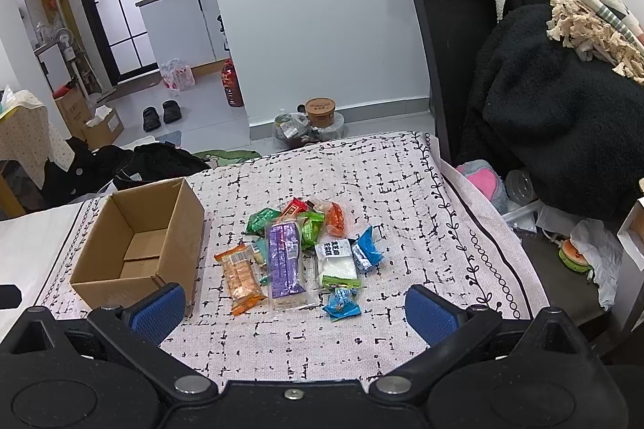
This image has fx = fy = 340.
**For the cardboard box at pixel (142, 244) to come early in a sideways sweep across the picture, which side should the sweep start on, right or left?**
left

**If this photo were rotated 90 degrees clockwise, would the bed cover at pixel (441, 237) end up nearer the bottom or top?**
bottom

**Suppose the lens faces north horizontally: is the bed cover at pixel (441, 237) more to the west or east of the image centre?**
east

